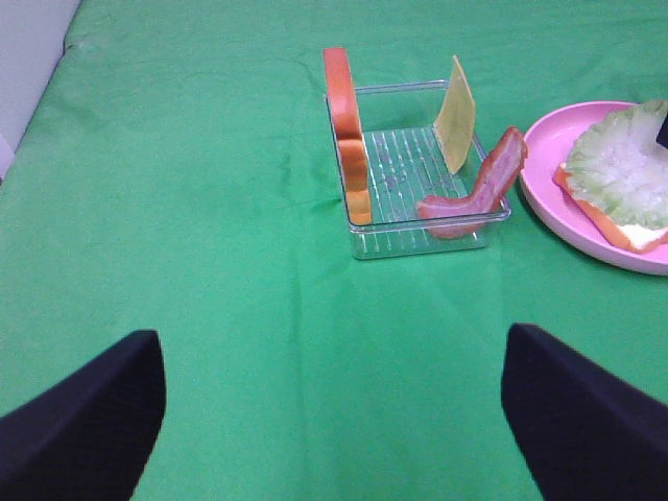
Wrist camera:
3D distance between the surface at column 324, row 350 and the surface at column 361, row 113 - 27.3 centimeters
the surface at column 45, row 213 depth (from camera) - 48.4 centimeters
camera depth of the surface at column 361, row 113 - 55.4 centimeters
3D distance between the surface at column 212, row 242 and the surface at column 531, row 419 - 38.3 centimeters
